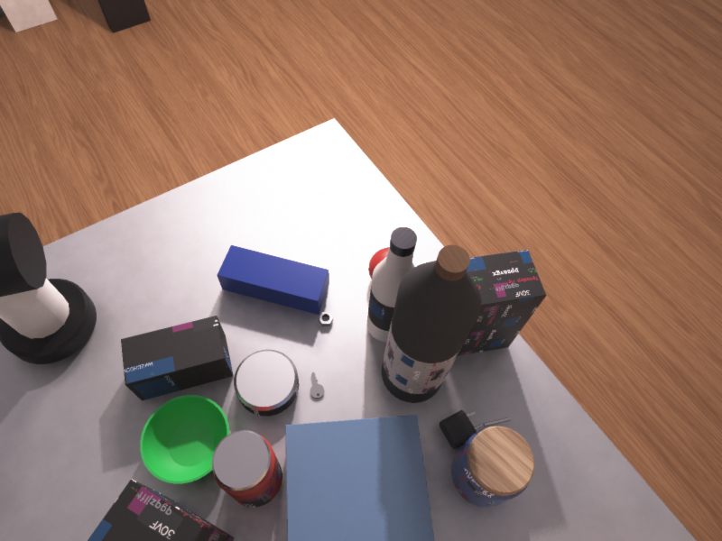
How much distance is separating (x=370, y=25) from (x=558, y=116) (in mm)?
935

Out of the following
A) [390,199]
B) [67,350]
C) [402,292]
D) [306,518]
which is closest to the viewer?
[402,292]

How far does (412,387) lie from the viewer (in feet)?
2.258

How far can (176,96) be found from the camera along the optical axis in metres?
2.174

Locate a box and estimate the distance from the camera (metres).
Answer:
(176, 358), 0.691 metres

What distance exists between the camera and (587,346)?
169.6cm

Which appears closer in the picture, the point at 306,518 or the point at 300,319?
the point at 306,518

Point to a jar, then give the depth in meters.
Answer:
(493, 466), 0.611 meters

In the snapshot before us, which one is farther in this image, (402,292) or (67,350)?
(67,350)

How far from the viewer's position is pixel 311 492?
0.620m

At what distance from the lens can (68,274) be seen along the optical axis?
822 millimetres

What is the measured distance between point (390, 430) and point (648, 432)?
1242mm

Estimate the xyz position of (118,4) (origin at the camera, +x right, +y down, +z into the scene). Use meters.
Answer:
(-1.019, -1.118, 2.269)

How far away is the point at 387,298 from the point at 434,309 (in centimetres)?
14.9

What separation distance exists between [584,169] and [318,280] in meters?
1.630

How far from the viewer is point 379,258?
31.25 inches

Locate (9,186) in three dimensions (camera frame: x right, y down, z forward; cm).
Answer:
(-124.7, -29.9, 191.5)

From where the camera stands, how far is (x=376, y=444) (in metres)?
0.650

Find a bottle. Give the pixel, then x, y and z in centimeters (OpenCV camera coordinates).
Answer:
[430,325], at (6.9, 5.5, 53.9)

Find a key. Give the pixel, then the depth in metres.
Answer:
[316,388], 0.746 metres

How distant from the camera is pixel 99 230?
0.865 metres
